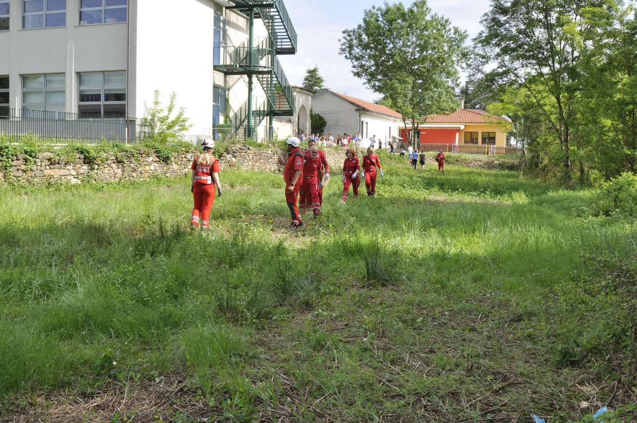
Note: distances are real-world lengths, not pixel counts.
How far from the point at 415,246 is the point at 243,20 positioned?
89.1 feet

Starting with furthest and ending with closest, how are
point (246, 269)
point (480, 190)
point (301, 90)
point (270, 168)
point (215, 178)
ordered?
point (301, 90), point (270, 168), point (480, 190), point (215, 178), point (246, 269)

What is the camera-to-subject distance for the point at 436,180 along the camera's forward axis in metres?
24.6

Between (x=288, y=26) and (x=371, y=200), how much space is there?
65.9ft

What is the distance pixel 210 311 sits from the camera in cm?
531

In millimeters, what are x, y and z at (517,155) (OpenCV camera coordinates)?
(17209, -4877, 46990)

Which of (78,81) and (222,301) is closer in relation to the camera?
(222,301)

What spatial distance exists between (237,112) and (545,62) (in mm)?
17123

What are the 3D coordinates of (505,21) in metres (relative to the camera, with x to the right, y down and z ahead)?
(9.94, -10.09, 28.57)

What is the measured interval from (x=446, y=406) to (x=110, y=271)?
178 inches

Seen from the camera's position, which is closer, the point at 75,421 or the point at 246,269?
the point at 75,421

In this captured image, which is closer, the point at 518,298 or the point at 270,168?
the point at 518,298

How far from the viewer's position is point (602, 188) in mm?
17575

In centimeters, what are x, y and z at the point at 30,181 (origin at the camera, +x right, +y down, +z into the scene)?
(-798, -82, 1487)

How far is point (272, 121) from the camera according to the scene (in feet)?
109

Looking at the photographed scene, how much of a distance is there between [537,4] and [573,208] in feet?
54.7

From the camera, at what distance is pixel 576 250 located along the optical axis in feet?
25.6

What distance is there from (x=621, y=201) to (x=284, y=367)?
1250 centimetres

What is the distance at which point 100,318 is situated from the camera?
5033 mm

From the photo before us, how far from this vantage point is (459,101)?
2204 inches

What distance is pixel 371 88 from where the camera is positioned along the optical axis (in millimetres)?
55672

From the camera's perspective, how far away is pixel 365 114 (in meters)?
59.6

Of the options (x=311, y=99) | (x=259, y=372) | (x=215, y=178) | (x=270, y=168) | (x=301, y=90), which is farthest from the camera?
(x=311, y=99)
